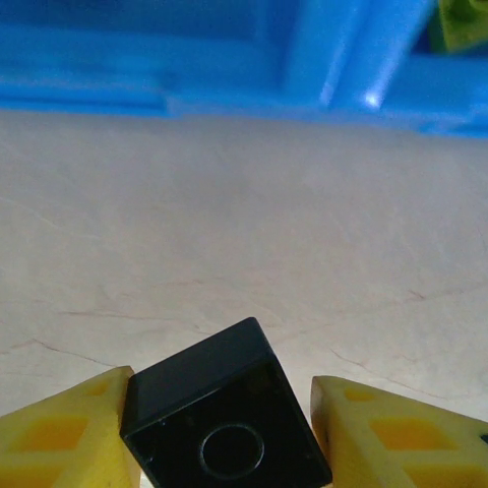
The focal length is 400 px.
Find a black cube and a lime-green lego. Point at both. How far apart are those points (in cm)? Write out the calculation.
Black cube: pixel (215, 417), depth ≈ 7.3 cm
Lime-green lego: pixel (466, 24), depth ≈ 13.3 cm
Difference in the image plane ≈ 13.4 cm
Depth difference = 13.3 - 7.3 = 6.0 cm
Straight-line distance = √(difference in the image plane² + depth difference²) = √(13.4² + 6.0²) = 14.7 cm
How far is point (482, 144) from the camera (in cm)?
16.3
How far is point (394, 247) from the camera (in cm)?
16.8
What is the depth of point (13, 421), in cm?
6.9
